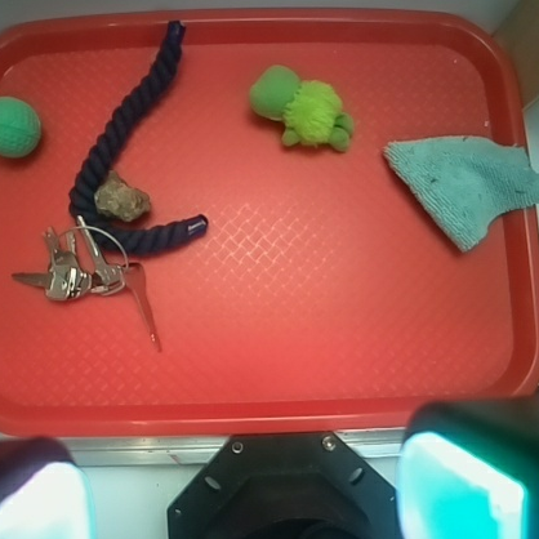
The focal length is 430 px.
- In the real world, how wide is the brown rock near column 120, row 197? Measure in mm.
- ~32 millimetres.
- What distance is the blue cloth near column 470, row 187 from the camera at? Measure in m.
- ~0.293 metres.
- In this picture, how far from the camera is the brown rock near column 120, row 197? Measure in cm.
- ~27.6 centimetres.
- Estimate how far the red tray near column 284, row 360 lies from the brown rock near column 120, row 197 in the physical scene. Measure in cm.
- ~15.5 centimetres.
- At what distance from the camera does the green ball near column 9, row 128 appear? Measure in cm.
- ~28.1 centimetres.
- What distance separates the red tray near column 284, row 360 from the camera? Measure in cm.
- ~29.9 centimetres.
